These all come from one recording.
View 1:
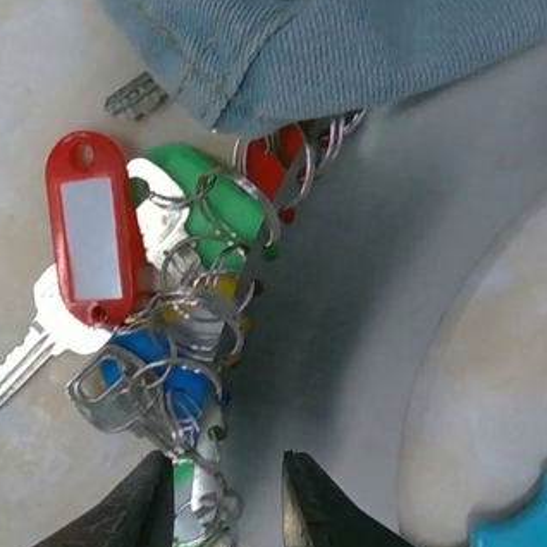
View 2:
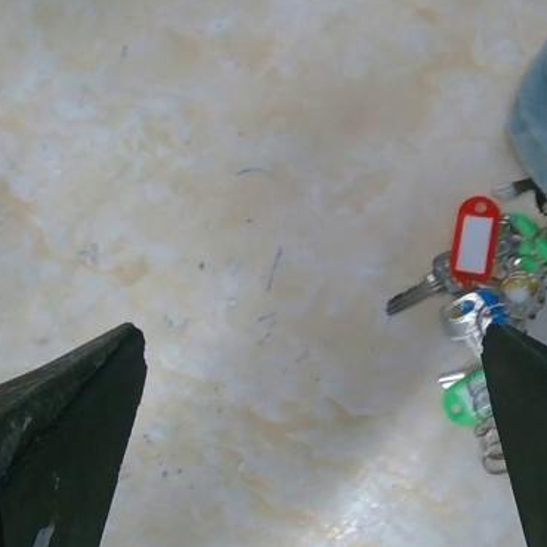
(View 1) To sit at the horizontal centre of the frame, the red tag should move right.
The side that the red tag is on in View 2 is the right.
